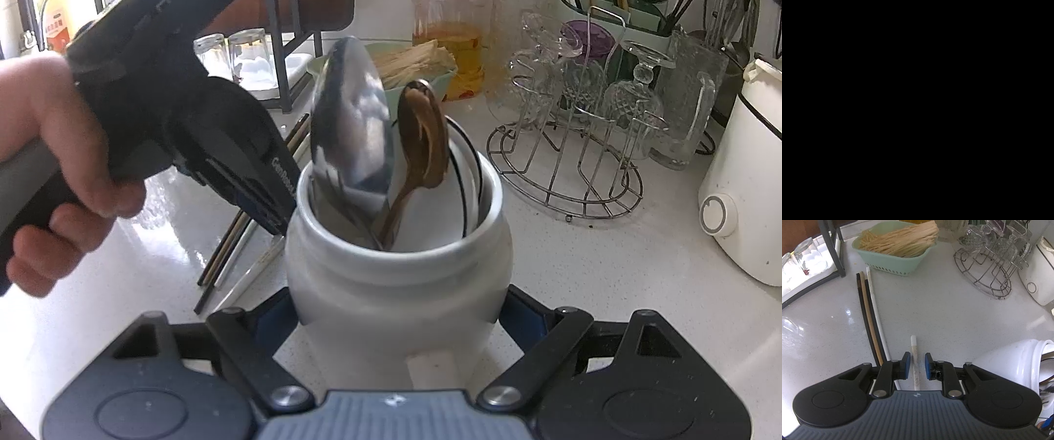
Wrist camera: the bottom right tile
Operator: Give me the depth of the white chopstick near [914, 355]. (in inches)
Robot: 7.1 inches
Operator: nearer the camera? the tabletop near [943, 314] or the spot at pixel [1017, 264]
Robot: the tabletop near [943, 314]
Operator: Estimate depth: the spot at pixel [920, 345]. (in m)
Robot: 0.186 meters
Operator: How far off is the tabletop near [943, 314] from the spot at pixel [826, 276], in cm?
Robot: 24.2 centimeters
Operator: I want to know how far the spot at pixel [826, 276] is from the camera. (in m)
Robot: 0.194 meters
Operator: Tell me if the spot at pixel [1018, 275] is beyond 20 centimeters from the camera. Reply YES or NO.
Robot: YES
